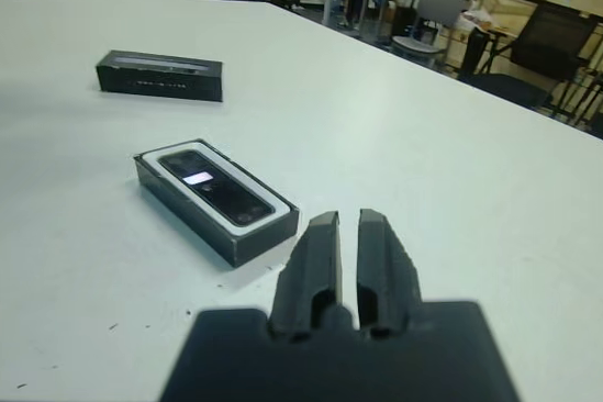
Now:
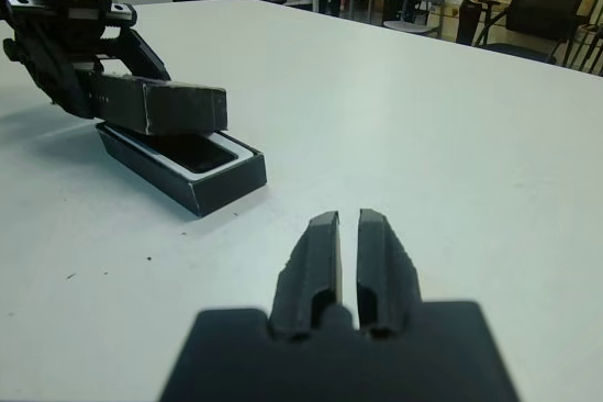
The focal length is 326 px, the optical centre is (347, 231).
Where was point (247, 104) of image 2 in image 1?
[274, 136]
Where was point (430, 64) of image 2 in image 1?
[445, 107]
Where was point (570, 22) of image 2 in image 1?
[571, 64]
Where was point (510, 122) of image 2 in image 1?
[519, 185]
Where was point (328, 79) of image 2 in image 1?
[351, 115]
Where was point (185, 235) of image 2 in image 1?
[221, 287]
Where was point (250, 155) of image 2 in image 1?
[287, 210]
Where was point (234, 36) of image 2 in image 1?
[257, 49]
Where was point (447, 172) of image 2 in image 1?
[463, 238]
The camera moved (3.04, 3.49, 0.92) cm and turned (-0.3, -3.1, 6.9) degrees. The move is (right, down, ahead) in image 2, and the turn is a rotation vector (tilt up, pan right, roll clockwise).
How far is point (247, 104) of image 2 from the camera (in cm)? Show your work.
In image 1: (274, 136)
Lens distortion: small
Corrected for the turn = (274, 136) rotated by (0.3, 3.1, -6.9) degrees = (281, 144)
Disparity in y = 144 − 104 = 40 px
Pixels from centre = 144 − 231 = -87 px
Depth = (focal length × move down − pixels from centre × move ahead) / disparity = (326 × 3.49 − (-87) × 0.92) / 40 = (1137.74 − (-80.04)) / 40 = 1217.78 / 40 = 30.4 cm
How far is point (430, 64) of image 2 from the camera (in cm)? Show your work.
In image 1: (445, 107)
Lens distortion: small
Corrected for the turn = (445, 107) rotated by (0.3, 3.1, -6.9) degrees = (449, 91)
Disparity in y = 91 − 64 = 27 px
Pixels from centre = 91 − 231 = -140 px
Depth = (focal length × move down − pixels from centre × move ahead) / disparity = (326 × 3.49 − (-140) × 0.92) / 27 = (1137.74 − (-128.8)) / 27 = 1266.54 / 27 = 46.9 cm
